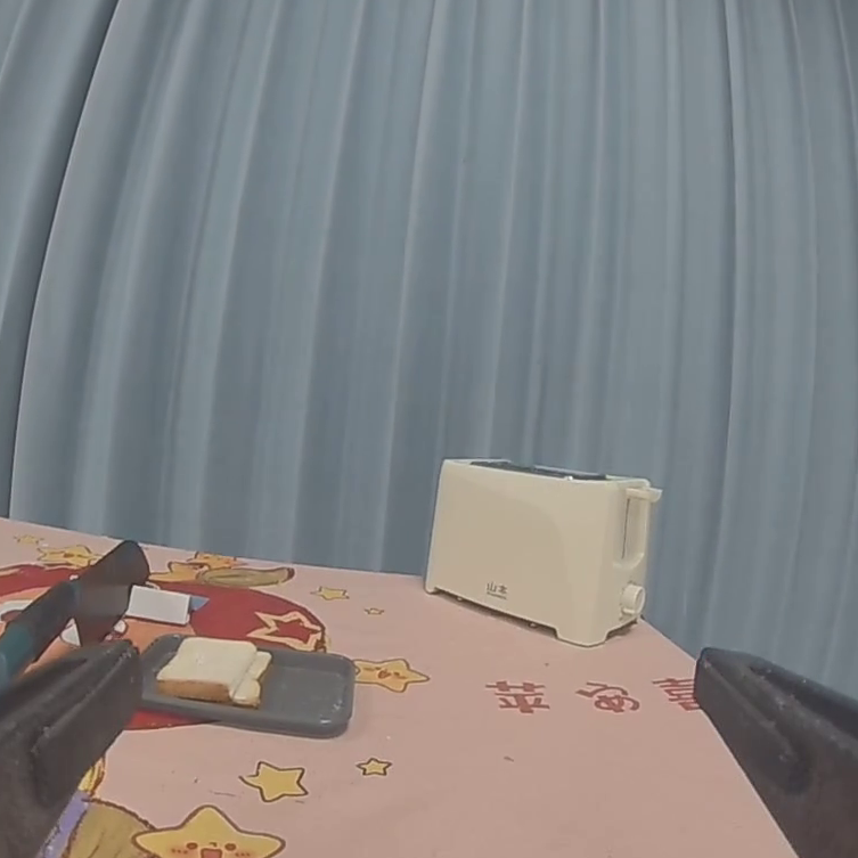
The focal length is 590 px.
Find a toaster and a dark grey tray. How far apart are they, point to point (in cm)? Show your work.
Toaster: at (548, 549), depth ≈ 57.3 cm
Dark grey tray: at (304, 684), depth ≈ 39.0 cm
Difference across the image ≈ 21.5 cm
Depth difference = 57.3 - 39.0 = 18.3 cm
Distance = √(difference across the image² + depth difference²) = √(21.5² + 18.3²) = 28.2 cm
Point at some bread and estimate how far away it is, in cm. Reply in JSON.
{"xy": [221, 671], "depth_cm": 35.2}
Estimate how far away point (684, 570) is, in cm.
127.9
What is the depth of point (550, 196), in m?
1.309
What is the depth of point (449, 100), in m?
1.303
